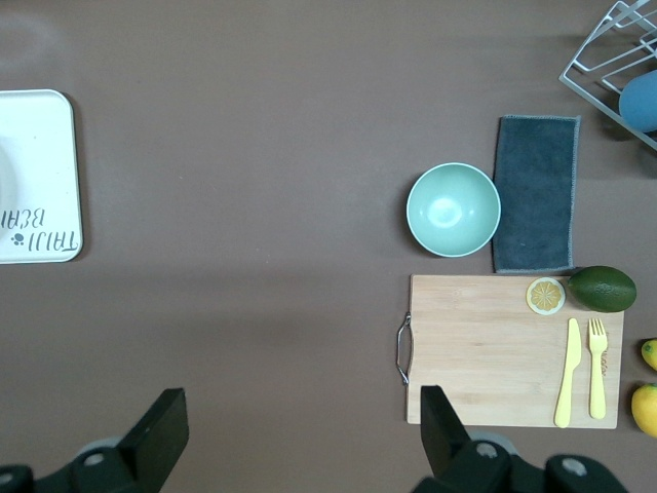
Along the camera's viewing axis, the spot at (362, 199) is 60.8 cm out.
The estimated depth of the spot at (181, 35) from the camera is 59.5 cm.
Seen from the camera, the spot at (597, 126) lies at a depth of 59.3 cm.
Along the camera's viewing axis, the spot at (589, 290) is 55.3 cm out.
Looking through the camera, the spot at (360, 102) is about 59.7 cm away.
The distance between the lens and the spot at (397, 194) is 60.7 cm.
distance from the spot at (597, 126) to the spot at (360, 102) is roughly 35.9 cm
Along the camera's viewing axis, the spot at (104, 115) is 60.7 cm out.
